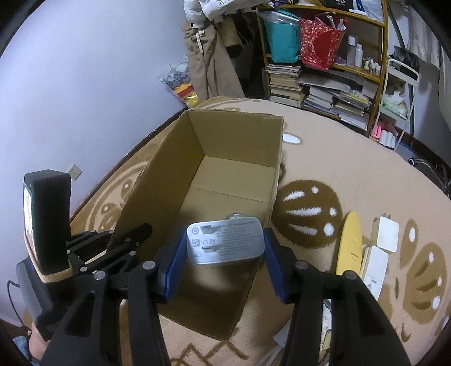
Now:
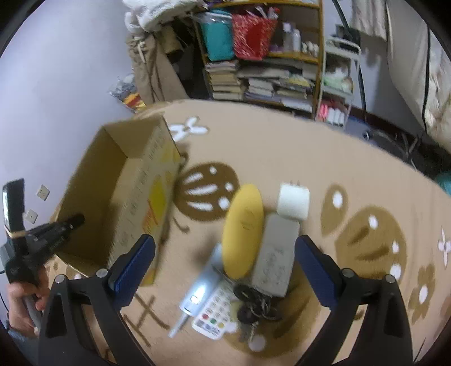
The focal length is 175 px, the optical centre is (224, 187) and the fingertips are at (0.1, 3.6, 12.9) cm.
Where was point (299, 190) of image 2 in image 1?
[392, 224]
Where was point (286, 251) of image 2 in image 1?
[378, 281]
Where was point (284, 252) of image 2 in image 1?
[377, 283]
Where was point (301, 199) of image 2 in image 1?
[393, 232]
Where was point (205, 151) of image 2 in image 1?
[303, 166]
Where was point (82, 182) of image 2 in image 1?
[153, 180]
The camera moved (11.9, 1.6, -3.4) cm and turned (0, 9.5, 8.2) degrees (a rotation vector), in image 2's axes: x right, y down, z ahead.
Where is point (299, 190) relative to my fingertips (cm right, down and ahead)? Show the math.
Same point in image 1: (392, 224)
Lens distortion: too large to triangulate
Estimated depth ≈ 23.8 cm
Right of the camera ≈ 11.0 cm
Down from the camera ≈ 0.5 cm
Offset = (right, down, depth) - fingertips = (11.0, 0.5, 23.8) - (0.1, 3.6, 12.9) = (10.9, -3.1, 10.9) cm
Between the fingers? no
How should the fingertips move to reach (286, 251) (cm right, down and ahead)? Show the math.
Same point in image 1: (378, 281)
Lens distortion: too large to triangulate
Estimated depth ≈ 20.4 cm
Right of the camera ≈ 8.0 cm
Down from the camera ≈ 8.3 cm
Offset = (right, down, depth) - fingertips = (8.0, 8.3, 20.4) - (0.1, 3.6, 12.9) = (7.9, 4.7, 7.5) cm
Between the fingers? no
